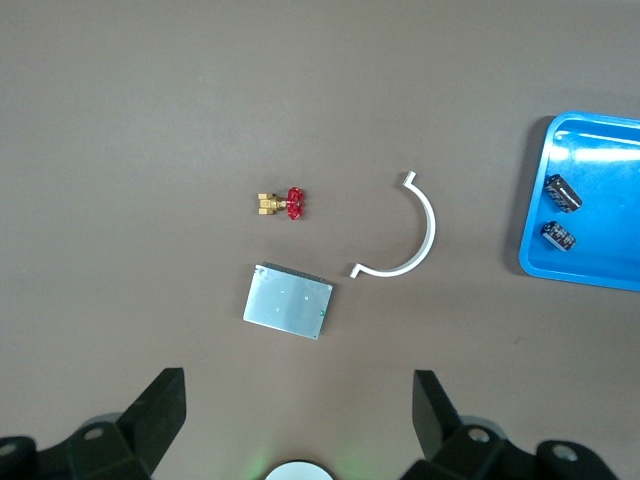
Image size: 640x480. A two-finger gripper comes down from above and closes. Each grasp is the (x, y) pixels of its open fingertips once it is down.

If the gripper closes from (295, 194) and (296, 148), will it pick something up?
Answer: No

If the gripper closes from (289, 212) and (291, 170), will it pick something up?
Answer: No

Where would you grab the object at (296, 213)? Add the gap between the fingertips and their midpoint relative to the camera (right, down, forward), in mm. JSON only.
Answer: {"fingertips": [[294, 180], [294, 224]], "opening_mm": 73, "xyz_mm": [-47, -68, 640]}

